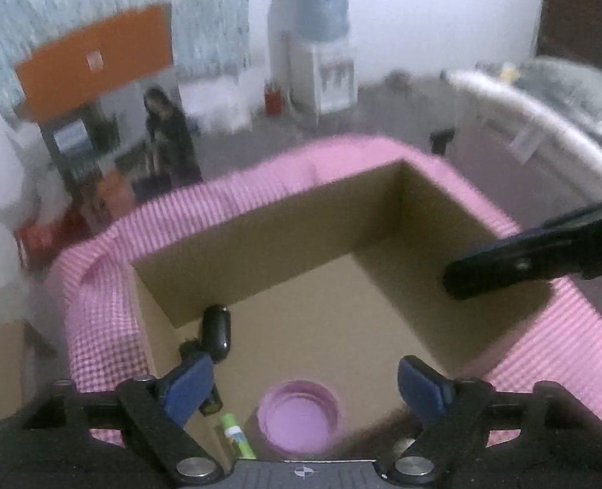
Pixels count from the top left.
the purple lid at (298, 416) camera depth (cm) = 28.4
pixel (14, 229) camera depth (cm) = 106.0
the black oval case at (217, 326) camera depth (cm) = 36.0
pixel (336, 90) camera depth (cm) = 169.8
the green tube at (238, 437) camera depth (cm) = 27.7
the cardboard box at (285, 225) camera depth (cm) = 37.0
